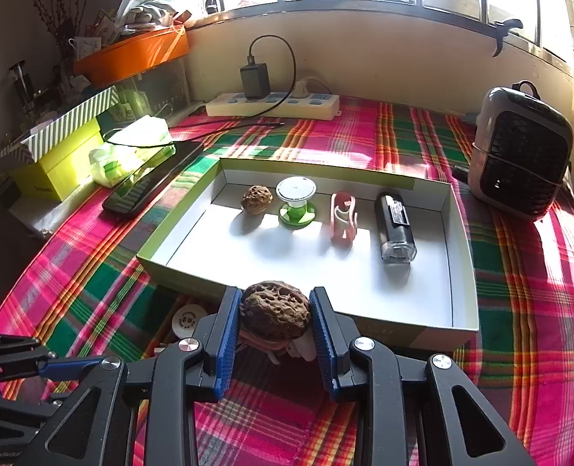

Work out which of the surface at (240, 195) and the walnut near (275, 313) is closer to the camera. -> The walnut near (275, 313)
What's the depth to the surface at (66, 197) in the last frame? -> Roughly 335 mm
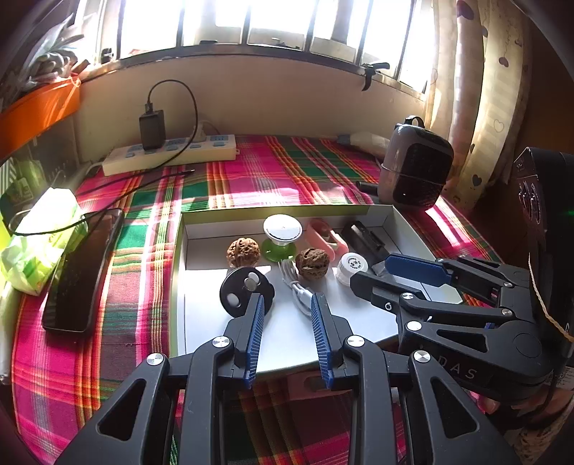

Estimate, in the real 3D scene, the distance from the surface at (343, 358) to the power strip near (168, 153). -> Roughly 376 mm
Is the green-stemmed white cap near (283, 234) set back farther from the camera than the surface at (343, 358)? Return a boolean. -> True
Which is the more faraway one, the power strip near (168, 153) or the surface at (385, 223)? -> The power strip near (168, 153)
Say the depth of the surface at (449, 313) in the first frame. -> Roughly 160 mm
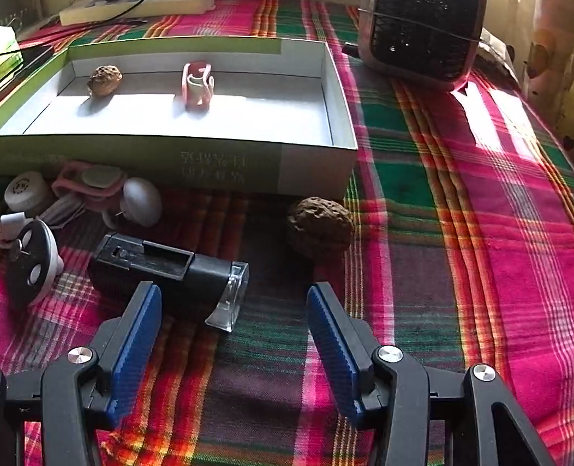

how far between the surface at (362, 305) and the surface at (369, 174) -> Roughly 88 mm
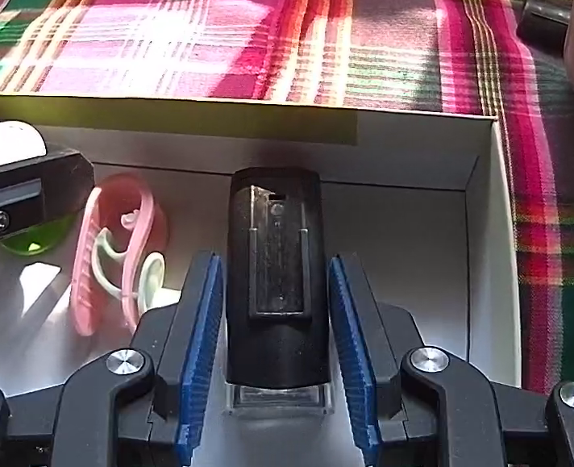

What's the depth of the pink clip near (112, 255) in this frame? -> Roughly 134 mm
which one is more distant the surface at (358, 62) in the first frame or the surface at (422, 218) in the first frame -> The surface at (358, 62) in the first frame
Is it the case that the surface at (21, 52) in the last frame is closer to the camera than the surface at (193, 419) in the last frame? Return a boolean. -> False
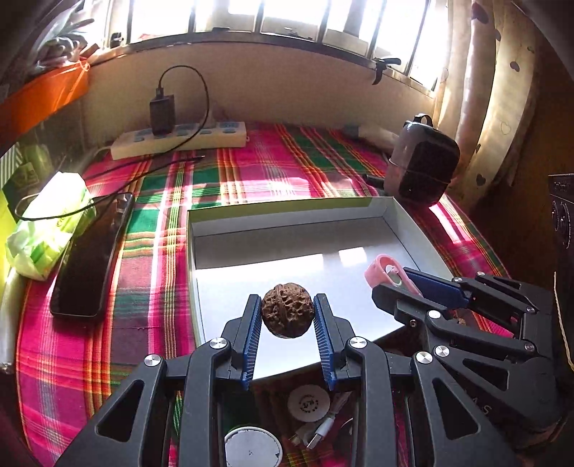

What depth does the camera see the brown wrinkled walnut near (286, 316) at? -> Roughly 105 mm
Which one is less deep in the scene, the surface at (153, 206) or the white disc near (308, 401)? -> The white disc near (308, 401)
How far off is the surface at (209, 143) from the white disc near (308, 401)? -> Roughly 372 mm
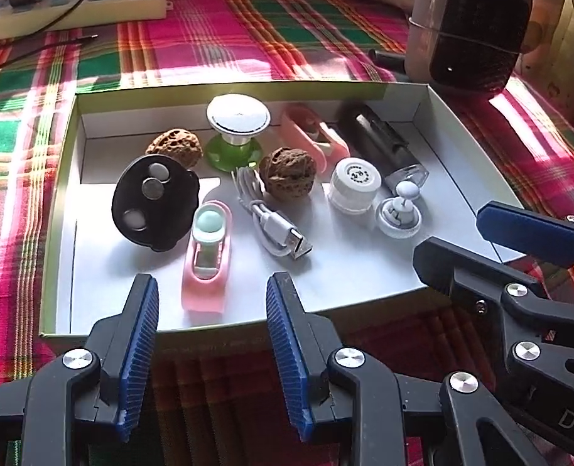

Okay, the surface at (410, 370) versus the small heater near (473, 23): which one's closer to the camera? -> The surface at (410, 370)
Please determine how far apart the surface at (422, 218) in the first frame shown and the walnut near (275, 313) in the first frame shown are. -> Roughly 191 mm
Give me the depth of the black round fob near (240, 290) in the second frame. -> Roughly 154 mm
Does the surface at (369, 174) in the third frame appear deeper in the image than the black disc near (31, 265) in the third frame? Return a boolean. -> True
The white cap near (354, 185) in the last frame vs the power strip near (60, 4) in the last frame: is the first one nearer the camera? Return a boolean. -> True
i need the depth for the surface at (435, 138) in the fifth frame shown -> Roughly 234 mm
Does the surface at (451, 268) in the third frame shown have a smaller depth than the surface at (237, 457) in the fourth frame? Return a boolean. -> False
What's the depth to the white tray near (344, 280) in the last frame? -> Roughly 188 mm
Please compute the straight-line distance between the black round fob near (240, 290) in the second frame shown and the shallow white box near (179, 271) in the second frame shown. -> Roughly 53 mm
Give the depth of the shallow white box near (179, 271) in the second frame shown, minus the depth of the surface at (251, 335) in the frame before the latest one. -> 72 mm
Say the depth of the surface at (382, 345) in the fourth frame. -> Roughly 86 mm
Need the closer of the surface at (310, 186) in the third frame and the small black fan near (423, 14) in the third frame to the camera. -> The surface at (310, 186) in the third frame
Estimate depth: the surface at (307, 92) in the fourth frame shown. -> Roughly 176 mm
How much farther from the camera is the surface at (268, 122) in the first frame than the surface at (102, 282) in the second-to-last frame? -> 277 mm
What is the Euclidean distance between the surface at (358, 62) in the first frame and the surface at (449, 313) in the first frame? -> Roughly 476 mm
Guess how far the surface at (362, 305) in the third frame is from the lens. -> Roughly 149 mm
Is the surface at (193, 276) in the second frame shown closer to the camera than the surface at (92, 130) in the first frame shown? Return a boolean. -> True
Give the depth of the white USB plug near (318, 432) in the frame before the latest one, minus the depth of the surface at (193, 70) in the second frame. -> -215 mm
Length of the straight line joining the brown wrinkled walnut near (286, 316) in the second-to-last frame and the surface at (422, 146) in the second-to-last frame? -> Roughly 289 mm
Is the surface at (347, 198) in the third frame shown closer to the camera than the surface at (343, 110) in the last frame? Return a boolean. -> True
